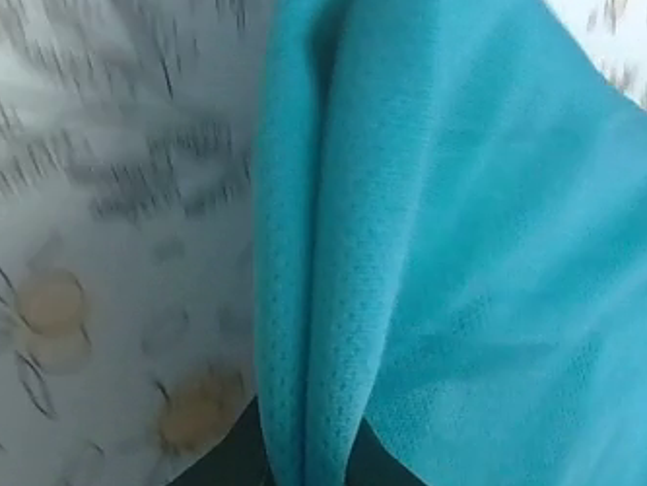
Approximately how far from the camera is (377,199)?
0.112 m

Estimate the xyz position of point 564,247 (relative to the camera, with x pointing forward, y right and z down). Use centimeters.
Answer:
(18.2, 5.7, 0.1)

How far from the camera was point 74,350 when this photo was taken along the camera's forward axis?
0.126 m

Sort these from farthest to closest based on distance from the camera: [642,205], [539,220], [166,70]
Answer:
[642,205] > [539,220] > [166,70]

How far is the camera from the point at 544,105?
0.165 m

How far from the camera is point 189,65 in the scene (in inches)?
4.81

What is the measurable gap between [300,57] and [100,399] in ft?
0.222

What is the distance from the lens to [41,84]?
0.110 m

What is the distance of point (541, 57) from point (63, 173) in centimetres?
9.8

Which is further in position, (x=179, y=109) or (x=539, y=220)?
(x=539, y=220)

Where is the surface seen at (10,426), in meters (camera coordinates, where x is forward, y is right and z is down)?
(0.123, -0.052, 0.030)

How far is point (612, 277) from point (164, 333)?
0.122 metres

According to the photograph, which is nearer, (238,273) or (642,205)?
(238,273)

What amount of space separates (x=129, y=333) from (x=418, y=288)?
2.30 inches

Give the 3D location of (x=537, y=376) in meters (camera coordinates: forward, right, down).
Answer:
(0.191, 0.054, 0.034)

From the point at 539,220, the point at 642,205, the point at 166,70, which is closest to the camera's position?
the point at 166,70

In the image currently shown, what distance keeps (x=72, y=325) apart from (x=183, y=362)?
23 mm

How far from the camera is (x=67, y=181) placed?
0.382 ft

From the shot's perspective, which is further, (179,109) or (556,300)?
(556,300)

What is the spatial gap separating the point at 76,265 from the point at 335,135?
0.047 meters

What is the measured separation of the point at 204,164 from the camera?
5.09 inches

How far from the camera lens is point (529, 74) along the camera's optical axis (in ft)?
0.513

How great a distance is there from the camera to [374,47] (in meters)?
0.109
